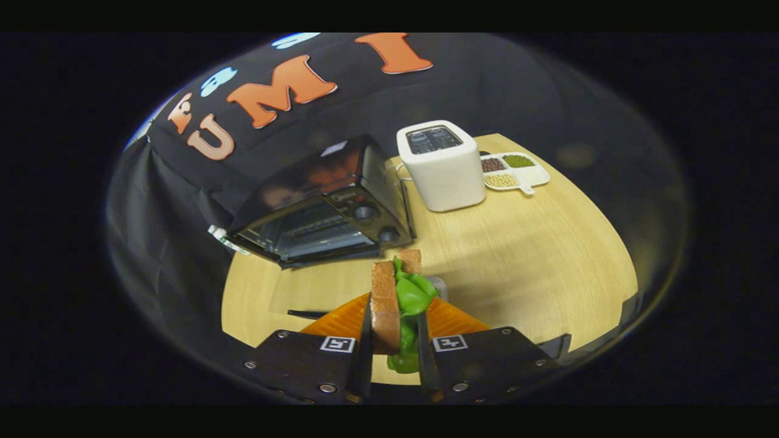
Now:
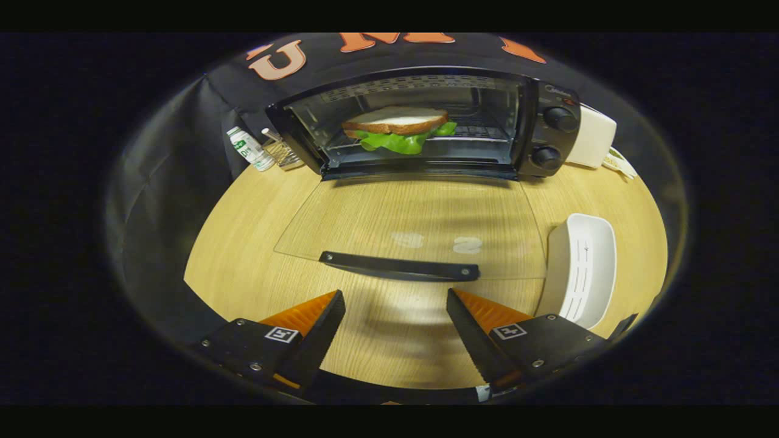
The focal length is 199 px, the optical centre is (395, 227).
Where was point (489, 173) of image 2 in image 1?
[364, 253]
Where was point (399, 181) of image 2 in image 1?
[320, 266]
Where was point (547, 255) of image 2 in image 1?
hidden
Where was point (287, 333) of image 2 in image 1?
on the gripper
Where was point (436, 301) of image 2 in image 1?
hidden
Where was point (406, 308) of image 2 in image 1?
hidden
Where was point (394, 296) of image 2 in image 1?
hidden
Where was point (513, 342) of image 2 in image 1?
on the gripper
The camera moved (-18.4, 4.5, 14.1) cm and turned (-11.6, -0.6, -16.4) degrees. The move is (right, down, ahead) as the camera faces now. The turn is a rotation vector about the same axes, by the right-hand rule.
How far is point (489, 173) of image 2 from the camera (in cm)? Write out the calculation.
Match in image 1: (364, 253)
Lens distortion: too large to triangulate
Estimated depth ≈ 22.8 cm
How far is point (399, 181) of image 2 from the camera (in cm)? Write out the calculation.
Match in image 1: (320, 266)
Lens distortion: too large to triangulate
Estimated depth ≈ 29.4 cm
